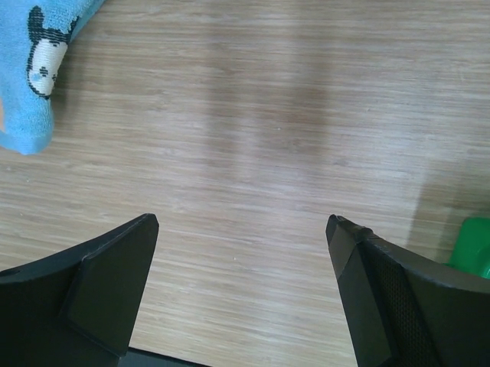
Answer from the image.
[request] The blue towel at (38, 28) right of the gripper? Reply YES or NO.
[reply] NO
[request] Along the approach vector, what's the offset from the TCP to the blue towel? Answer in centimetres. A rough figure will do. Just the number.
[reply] 11
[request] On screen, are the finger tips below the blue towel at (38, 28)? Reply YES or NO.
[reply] YES
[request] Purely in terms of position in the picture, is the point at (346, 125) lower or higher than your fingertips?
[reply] higher
